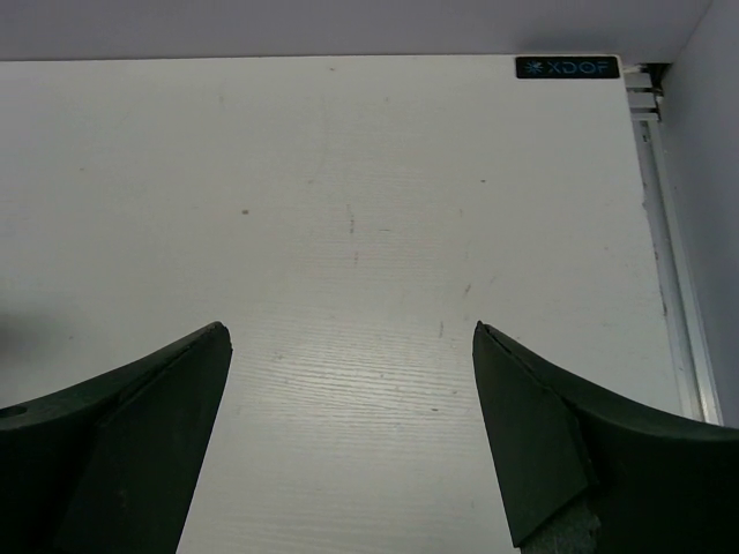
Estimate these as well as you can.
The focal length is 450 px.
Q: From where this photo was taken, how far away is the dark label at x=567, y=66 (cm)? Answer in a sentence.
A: The camera depth at the dark label at x=567, y=66 is 49.7 centimeters.
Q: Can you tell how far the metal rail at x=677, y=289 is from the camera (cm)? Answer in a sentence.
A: The metal rail at x=677, y=289 has a depth from the camera of 41.2 centimeters.
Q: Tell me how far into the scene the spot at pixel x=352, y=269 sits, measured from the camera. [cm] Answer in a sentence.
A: The distance between the lens and the spot at pixel x=352, y=269 is 42.5 centimeters.
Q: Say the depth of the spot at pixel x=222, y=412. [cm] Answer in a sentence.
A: The camera is separated from the spot at pixel x=222, y=412 by 38.5 centimeters.
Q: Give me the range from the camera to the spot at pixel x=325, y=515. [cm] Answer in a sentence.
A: From the viewpoint of this photo, the spot at pixel x=325, y=515 is 34.6 centimeters away.
